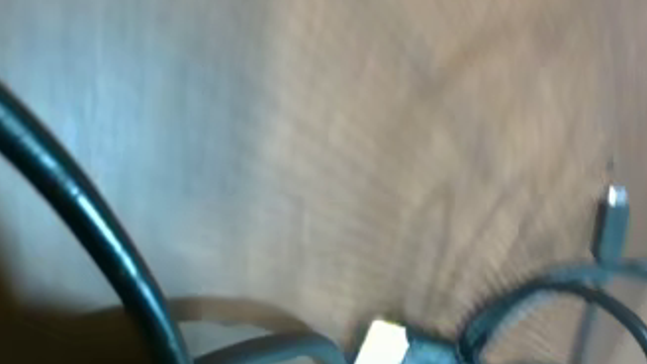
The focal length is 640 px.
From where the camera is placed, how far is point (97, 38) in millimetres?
63

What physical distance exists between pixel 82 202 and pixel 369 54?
0.058 meters

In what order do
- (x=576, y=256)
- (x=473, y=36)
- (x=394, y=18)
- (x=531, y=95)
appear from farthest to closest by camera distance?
1. (x=576, y=256)
2. (x=531, y=95)
3. (x=473, y=36)
4. (x=394, y=18)

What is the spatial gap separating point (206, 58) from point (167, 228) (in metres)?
0.023

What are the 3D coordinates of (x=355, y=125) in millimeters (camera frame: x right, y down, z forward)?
(5, -10, 111)

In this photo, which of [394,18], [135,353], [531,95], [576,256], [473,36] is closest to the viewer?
[135,353]

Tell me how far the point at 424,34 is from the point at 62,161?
76 millimetres

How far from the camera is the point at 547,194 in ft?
0.738

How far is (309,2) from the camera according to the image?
0.089 metres

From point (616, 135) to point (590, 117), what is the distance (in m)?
0.045

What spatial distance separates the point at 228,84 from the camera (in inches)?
3.21

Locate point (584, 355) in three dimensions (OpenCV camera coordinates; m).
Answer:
(0.163, 0.111, 0.448)

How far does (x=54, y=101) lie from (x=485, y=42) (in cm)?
10.2

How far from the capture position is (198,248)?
0.295ft

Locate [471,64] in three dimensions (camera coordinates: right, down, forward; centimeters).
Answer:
(3.0, -2.4, 13.9)

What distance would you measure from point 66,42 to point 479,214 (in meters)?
0.139

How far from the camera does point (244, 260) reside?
0.328 ft

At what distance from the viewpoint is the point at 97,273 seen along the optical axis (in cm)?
7.5

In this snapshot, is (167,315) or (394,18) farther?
(394,18)

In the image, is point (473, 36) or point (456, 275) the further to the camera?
point (456, 275)

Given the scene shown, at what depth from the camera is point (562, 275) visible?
0.300m

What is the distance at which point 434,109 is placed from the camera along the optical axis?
0.133 m
